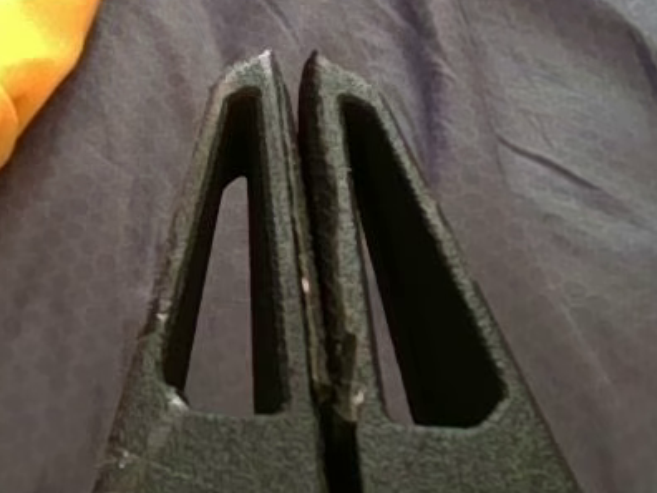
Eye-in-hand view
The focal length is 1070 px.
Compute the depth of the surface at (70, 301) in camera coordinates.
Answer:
31.0 cm
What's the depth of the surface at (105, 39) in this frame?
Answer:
37.2 cm
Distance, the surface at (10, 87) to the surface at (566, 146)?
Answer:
17.6 cm
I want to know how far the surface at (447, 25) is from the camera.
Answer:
38.7 cm
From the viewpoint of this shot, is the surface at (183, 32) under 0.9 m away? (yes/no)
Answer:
Yes
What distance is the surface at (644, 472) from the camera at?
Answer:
29.6 cm
